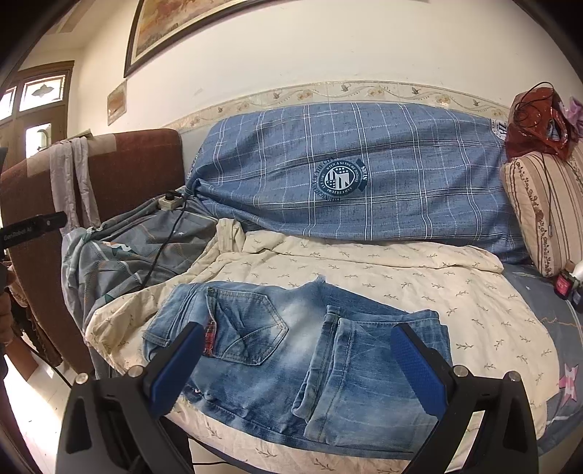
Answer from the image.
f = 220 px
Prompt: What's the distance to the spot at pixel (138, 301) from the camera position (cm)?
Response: About 34.8 cm.

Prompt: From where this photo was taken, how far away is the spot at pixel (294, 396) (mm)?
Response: The camera is 220 mm from the spot at pixel (294, 396).

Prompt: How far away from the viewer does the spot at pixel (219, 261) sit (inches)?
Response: Looks like 22.5 in.

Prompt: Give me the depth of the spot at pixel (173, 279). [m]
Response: Depth: 0.465 m.

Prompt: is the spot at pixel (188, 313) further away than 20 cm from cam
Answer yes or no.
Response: Yes.

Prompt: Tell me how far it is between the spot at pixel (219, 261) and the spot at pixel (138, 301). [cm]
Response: Roughly 25.6 cm in a straight line.

